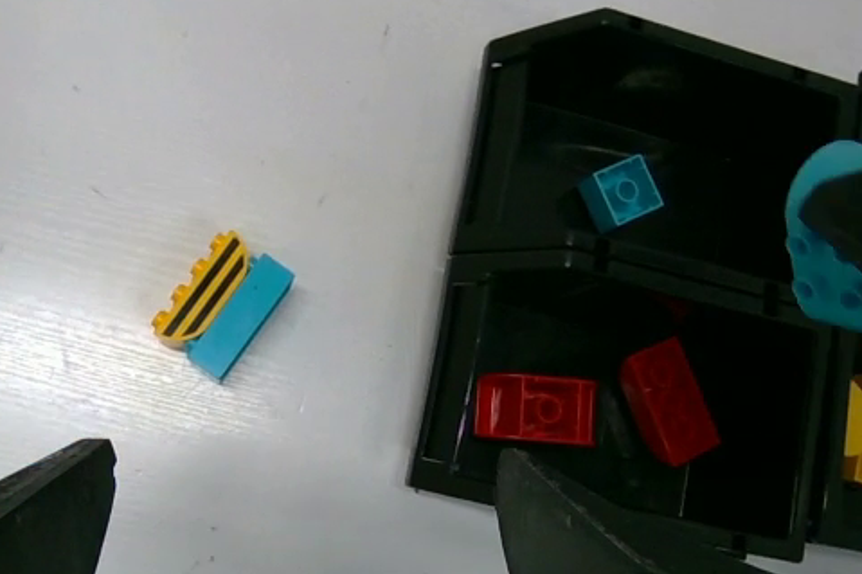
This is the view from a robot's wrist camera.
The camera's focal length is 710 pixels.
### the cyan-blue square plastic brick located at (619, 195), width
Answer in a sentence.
For the cyan-blue square plastic brick located at (619, 195), the width is 3.9 cm.

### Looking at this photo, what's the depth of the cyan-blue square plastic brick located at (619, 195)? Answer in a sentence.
The distance between the lens and the cyan-blue square plastic brick located at (619, 195) is 38.4 cm.

